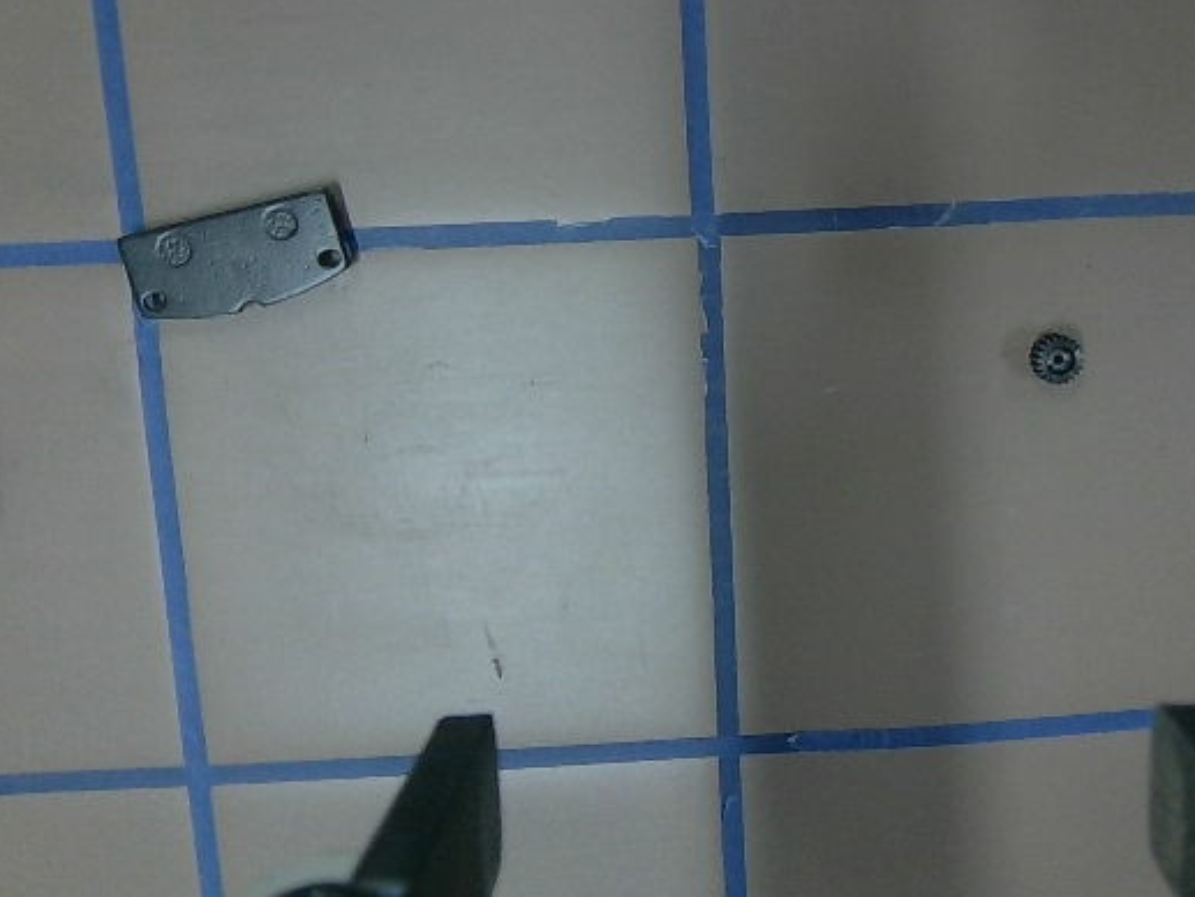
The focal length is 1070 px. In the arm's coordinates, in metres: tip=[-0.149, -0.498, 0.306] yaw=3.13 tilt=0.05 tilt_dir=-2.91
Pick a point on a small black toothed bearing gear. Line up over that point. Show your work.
Small black toothed bearing gear: at (1055, 352)
Going straight down, the gripper lands at: (736, 405)
Offset right in the picture ≈ 0.139 m
Offset up in the picture ≈ 0.021 m
Picture right, in the arm's axes = (cos(yaw), sin(yaw)) = (cos(3.13), sin(3.13)) = (-1.000, 0.012)
Picture up, in the arm's axes = (-sin(yaw), cos(yaw)) = (-0.012, -1.000)
Move = offset right × picture right + offset up × picture up = 0.139 × (-1.000, 0.012) + 0.021 × (-0.012, -1.000) = (-0.139, -0.019) m
New position = tip + move = (-0.149, -0.498) + (-0.139, -0.019) = (-0.288, -0.517) m
Length of the move = √((-0.139)² + (-0.019)²) = 0.140 m
Lined up before the move (within 0.02 m)? 0.140 ≥ 0.02, so no
